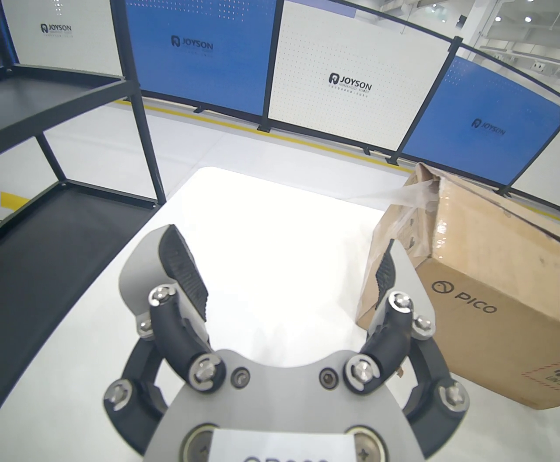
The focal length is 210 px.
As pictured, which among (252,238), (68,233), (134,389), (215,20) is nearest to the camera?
(134,389)

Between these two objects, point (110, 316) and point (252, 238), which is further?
point (252, 238)

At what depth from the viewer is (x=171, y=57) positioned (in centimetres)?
185.9

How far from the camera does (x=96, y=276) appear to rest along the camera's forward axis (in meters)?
0.47

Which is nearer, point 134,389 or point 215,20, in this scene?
point 134,389

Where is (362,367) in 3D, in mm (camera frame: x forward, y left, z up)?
(58, -22, -39)

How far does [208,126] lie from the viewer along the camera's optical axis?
2.07m

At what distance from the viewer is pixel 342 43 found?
169.9 cm

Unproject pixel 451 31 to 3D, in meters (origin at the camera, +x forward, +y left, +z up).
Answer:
(2.010, -1.818, 2.201)

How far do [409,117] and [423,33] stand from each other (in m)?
0.70

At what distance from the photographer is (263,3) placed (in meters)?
1.55

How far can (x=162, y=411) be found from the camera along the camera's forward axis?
6.4 centimetres

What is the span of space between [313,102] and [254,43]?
72.1 cm

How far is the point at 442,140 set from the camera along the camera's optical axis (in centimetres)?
215.9

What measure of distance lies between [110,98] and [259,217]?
0.37 meters

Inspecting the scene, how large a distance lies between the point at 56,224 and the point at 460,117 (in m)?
3.02

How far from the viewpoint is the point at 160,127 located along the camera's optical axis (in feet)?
6.17
